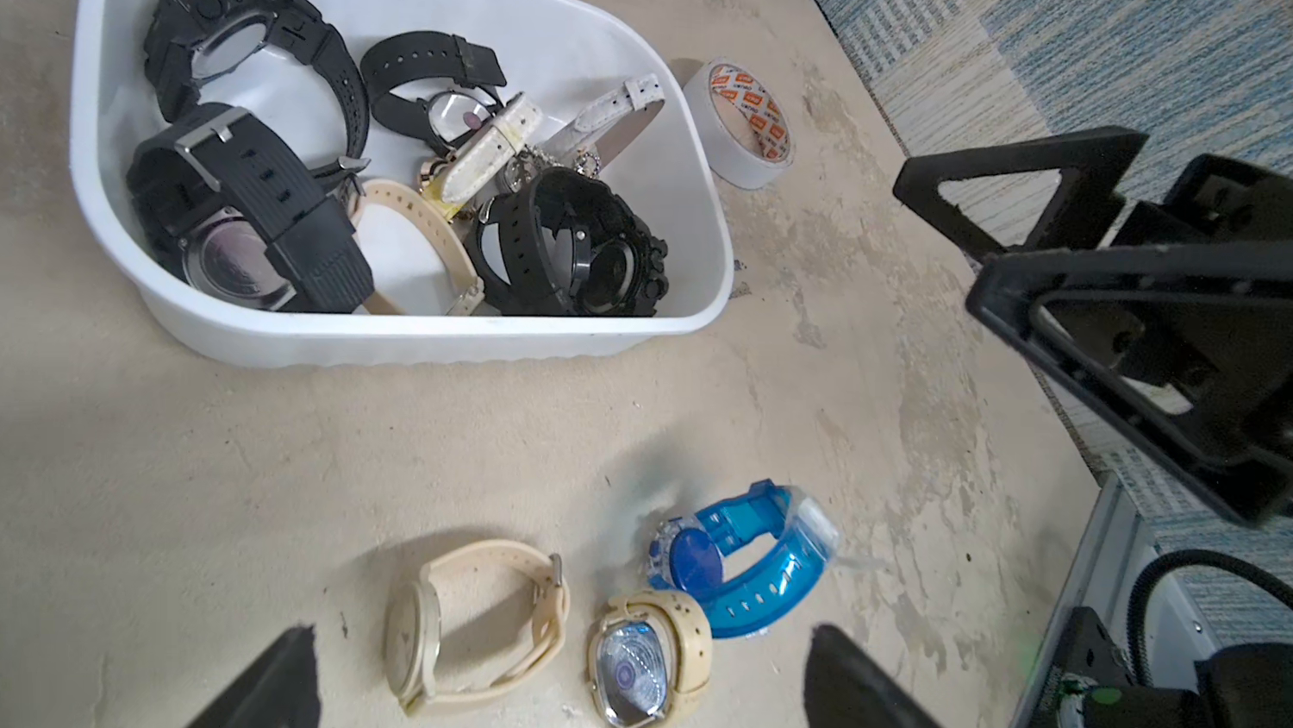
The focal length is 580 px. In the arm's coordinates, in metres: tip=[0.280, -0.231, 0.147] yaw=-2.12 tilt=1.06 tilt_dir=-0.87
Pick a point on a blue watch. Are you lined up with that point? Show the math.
Blue watch: at (745, 601)
Spot straight below the gripper: (391, 658)
Gap right in the picture ≈ 0.113 m
Gap up in the picture ≈ 0.016 m
Picture right, in the arm's axes = (cos(yaw), sin(yaw)) = (cos(-2.12), sin(-2.12)) = (-0.522, -0.853)
Picture up, in the arm's axes = (-sin(yaw), cos(yaw)) = (0.853, -0.522)
Move = gap right * picture right + gap up * picture up = 0.113 * (-0.522, -0.853) + 0.016 * (0.853, -0.522) = (-0.045, -0.105) m
Goal = tip + move = (0.280, -0.231) + (-0.045, -0.105) = (0.235, -0.336) m
Distance to move = sqrt((-0.045)^2 + (-0.105)^2) = 0.114 m
Lined up (within 0.02 m)? 0.114 >= 0.02, so no
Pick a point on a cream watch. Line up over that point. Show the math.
Cream watch: at (412, 611)
Spot straight below the gripper: (391, 658)
Gap right in the picture ≈ 0.004 m
Gap up in the picture ≈ 0.012 m
Picture right, in the arm's axes = (cos(yaw), sin(yaw)) = (cos(-2.12), sin(-2.12)) = (-0.522, -0.853)
Picture up, in the arm's axes = (-sin(yaw), cos(yaw)) = (0.853, -0.522)
Move = gap right * picture right + gap up * picture up = 0.004 * (-0.522, -0.853) + 0.012 * (0.853, -0.522) = (0.008, -0.010) m
Goal = tip + move = (0.280, -0.231) + (0.008, -0.010) = (0.288, -0.241) m
Distance to move = sqrt(0.008^2 + (-0.010)^2) = 0.013 m
Already lined up (within 0.02 m)? 0.013 < 0.02, so yes
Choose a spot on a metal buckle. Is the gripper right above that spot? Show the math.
Metal buckle: at (216, 127)
Spot straight below the gripper: (391, 658)
Gap right in the picture ≈ -0.080 m
Gap up in the picture ≈ 0.117 m
Picture right, in the arm's axes = (cos(yaw), sin(yaw)) = (cos(-2.12), sin(-2.12)) = (-0.522, -0.853)
Picture up, in the arm's axes = (-sin(yaw), cos(yaw)) = (0.853, -0.522)
Move = gap right * picture right + gap up * picture up = -0.080 * (-0.522, -0.853) + 0.117 * (0.853, -0.522) = (0.142, 0.007) m
Goal = tip + move = (0.280, -0.231) + (0.142, 0.007) = (0.422, -0.224) m
Distance to move = sqrt(0.142^2 + 0.007^2) = 0.142 m
Lined up (within 0.02 m)? 0.142 >= 0.02, so no
